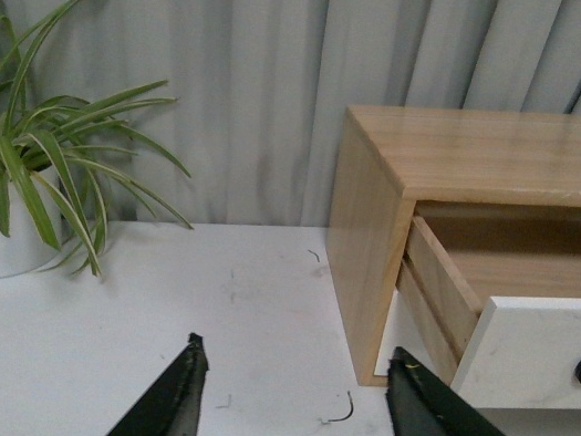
lateral offset of the drawer at pixel (563,274) from the gripper fingers? Tell me briefly.
10.5 in right or so.

Project the fingertip-to-drawer at pixel (563,274) vector onto the approach axis: how long is it? Tell me briefly.
It's 9.6 in.

